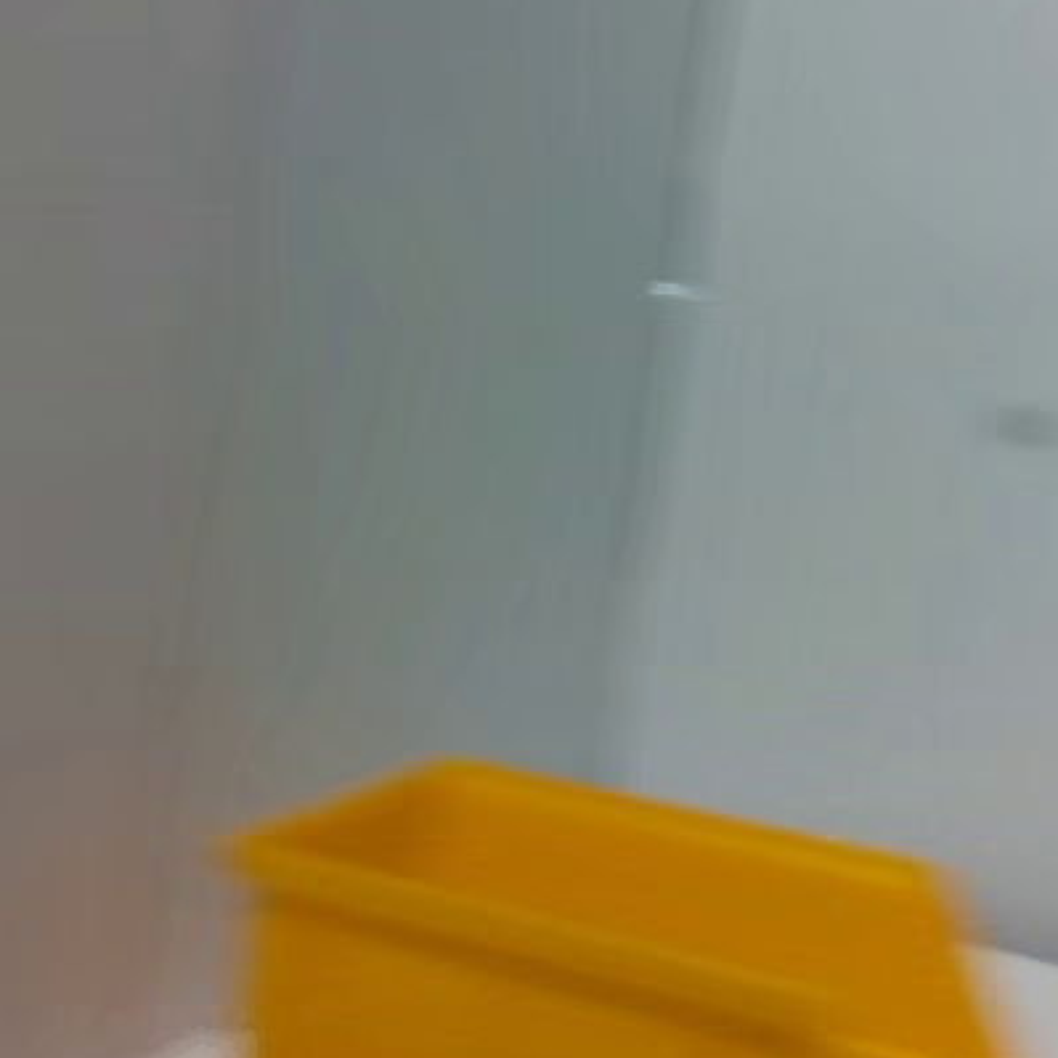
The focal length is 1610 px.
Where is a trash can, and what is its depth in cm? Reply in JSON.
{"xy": [595, 945], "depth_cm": 43.3}
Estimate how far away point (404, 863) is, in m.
0.570
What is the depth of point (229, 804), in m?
0.623
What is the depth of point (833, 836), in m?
0.898
